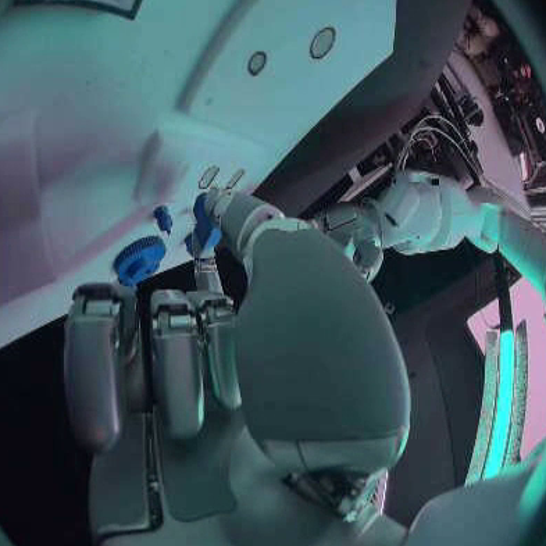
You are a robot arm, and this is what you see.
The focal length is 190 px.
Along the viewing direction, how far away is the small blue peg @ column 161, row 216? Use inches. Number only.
5.4
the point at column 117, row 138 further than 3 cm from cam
Yes
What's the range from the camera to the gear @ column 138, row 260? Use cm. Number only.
16.0
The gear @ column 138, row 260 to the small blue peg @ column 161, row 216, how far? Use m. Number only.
0.056
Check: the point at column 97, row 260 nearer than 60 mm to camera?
No
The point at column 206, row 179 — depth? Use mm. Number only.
143
